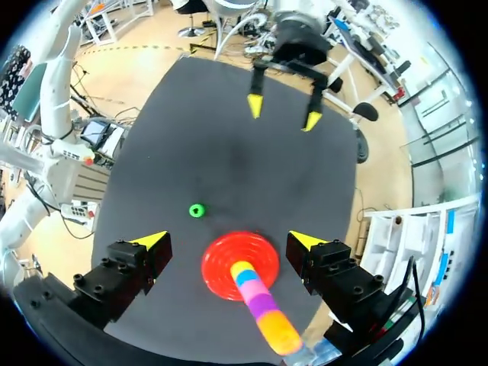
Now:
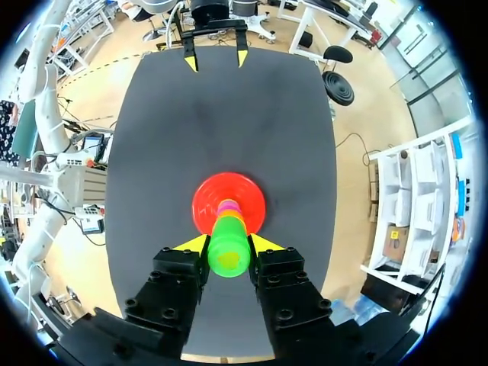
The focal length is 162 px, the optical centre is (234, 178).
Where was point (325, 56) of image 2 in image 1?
[354, 111]
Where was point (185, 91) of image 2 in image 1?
[222, 120]
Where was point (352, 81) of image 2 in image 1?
[368, 136]
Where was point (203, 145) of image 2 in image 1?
[229, 194]
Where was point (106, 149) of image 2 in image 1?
[109, 139]
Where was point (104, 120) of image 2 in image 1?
[114, 104]
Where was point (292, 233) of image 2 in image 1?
[291, 295]
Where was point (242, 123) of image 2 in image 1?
[276, 180]
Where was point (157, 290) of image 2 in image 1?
on the gripper
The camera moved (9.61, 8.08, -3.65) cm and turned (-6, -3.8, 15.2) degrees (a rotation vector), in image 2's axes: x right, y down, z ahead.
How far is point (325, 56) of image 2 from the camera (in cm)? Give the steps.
In image 1: (354, 111)
Lens distortion: too large to triangulate
Depth by eye ≈ 75.6 cm
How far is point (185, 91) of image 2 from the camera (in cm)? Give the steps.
In image 1: (222, 120)
Lens distortion: too large to triangulate
Depth by eye ≈ 41.1 cm
